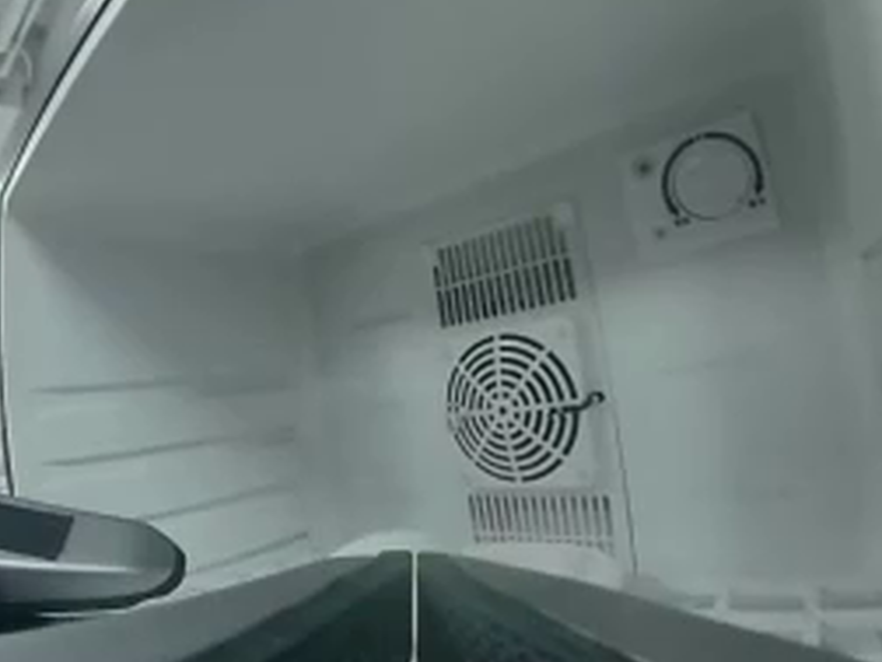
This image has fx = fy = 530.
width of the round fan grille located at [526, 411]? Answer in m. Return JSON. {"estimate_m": 0.082}
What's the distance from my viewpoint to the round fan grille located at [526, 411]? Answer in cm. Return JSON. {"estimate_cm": 27.1}
